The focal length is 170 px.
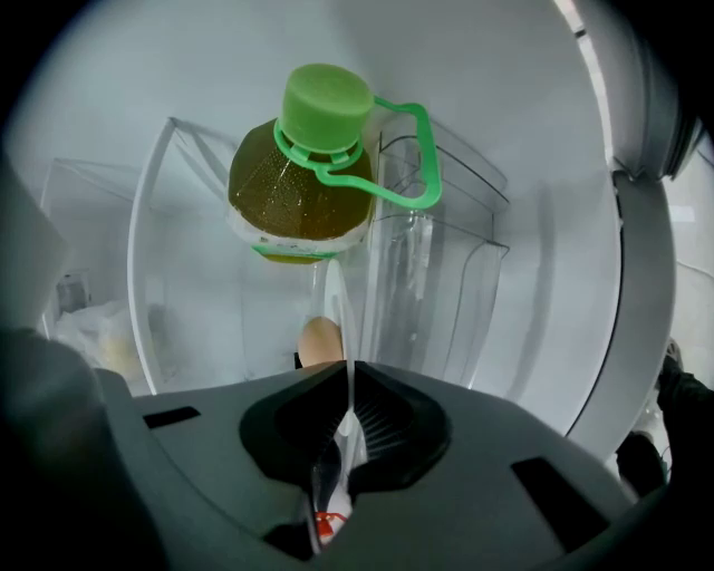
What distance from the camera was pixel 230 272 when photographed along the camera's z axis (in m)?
0.32

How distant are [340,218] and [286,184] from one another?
0.113 feet

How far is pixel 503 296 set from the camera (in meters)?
0.15

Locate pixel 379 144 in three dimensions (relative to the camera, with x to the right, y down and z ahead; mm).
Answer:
(16, -99, 100)

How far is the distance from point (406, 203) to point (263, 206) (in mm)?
70

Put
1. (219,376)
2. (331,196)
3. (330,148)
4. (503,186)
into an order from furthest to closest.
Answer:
(219,376) → (503,186) → (331,196) → (330,148)

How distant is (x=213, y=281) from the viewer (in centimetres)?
30.4

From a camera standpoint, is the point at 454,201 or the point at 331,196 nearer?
the point at 331,196

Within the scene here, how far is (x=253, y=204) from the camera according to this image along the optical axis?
75mm

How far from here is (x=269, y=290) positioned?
1.147 feet

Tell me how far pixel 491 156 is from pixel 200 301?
1.733ft

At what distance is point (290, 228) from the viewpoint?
8.6 centimetres

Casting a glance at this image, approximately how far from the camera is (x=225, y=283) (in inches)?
12.40

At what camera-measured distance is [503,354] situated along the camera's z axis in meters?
0.14

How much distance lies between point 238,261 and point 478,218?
1.381ft

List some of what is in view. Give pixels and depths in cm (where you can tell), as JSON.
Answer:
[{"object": "oil bottle", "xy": [298, 180], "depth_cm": 7.2}, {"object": "white plate", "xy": [334, 293]}, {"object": "egg", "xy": [319, 339]}]

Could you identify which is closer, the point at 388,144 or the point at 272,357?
the point at 388,144

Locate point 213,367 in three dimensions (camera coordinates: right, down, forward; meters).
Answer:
(-0.353, 0.208, 0.314)
